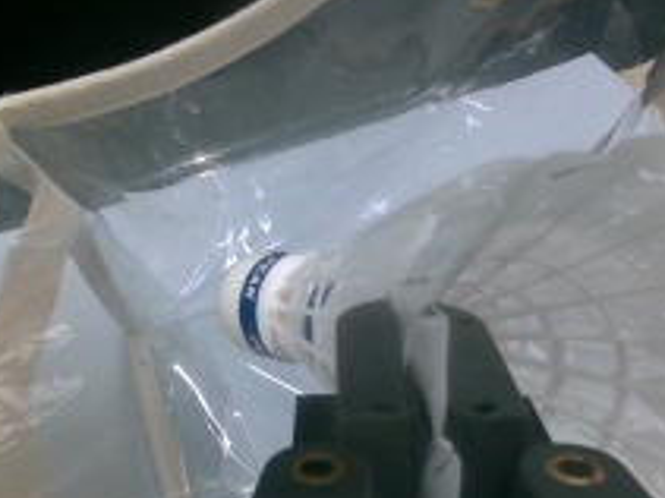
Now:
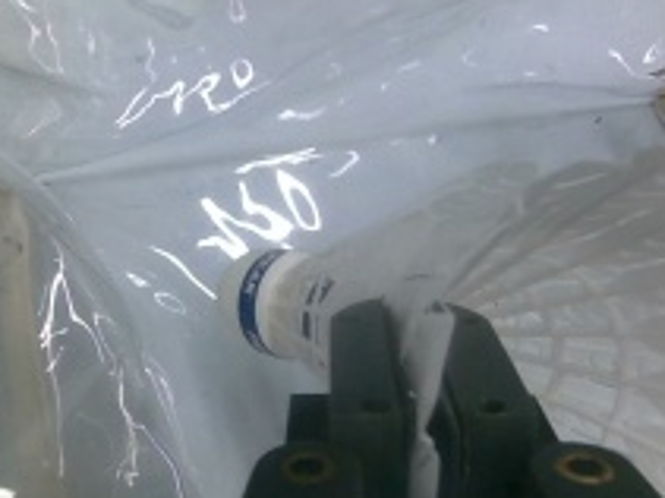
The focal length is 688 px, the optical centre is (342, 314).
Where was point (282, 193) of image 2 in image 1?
hidden
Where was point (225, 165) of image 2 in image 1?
hidden
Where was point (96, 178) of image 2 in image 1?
[193, 324]
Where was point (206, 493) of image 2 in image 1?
out of view
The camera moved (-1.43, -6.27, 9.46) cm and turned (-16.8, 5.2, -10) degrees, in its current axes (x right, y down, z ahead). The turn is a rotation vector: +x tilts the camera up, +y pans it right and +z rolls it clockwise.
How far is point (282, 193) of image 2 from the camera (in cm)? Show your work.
Match in image 1: hidden, so can't triangulate
Depth by eye ≈ 23.1 cm
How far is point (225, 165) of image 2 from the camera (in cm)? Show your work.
Match in image 1: hidden, so can't triangulate
Depth by eye ≈ 23.1 cm
